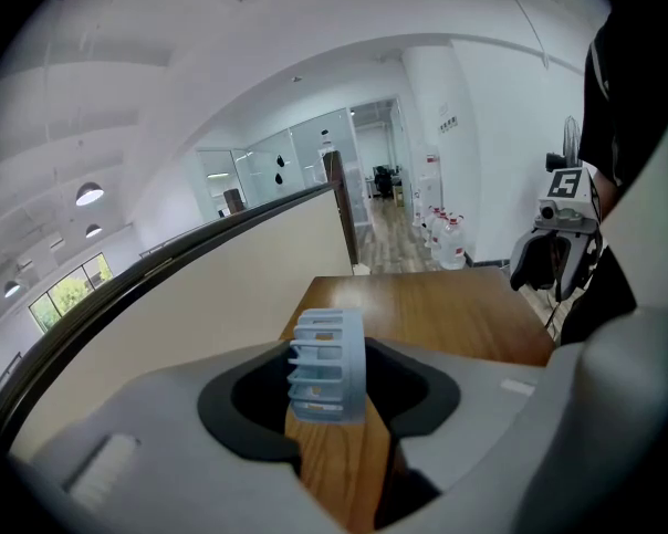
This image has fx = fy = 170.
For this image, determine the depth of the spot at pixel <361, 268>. Approximately 1.92 meters
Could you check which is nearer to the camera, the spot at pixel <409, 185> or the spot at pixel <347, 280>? The spot at pixel <347, 280>
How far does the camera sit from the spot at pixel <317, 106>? Approximately 2.48 meters
